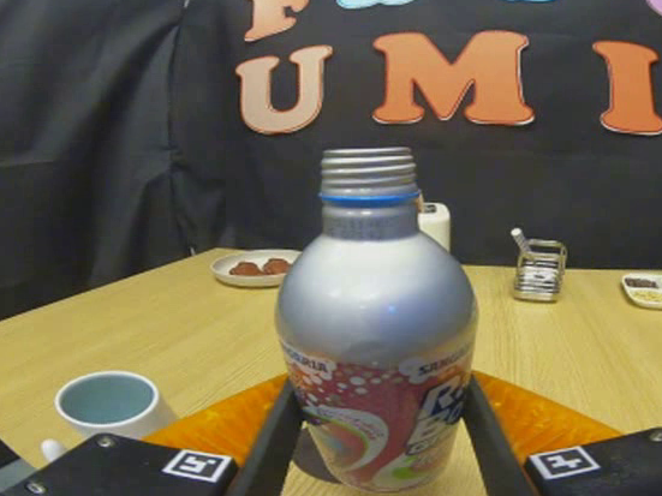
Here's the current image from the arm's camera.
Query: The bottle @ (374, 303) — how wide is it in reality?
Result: Looks like 6.1 cm.
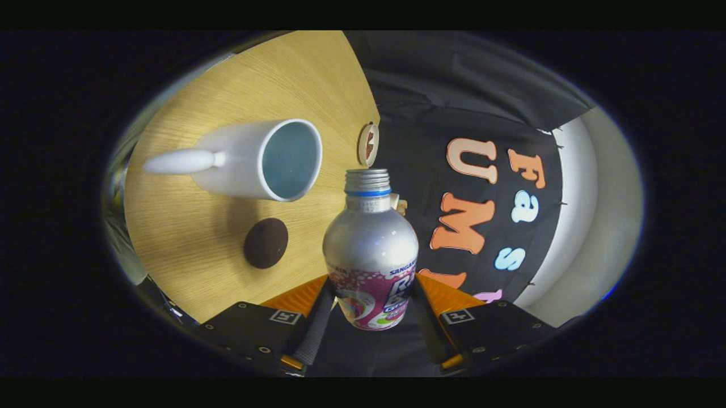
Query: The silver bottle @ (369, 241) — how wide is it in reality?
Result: Looks like 6.2 cm.
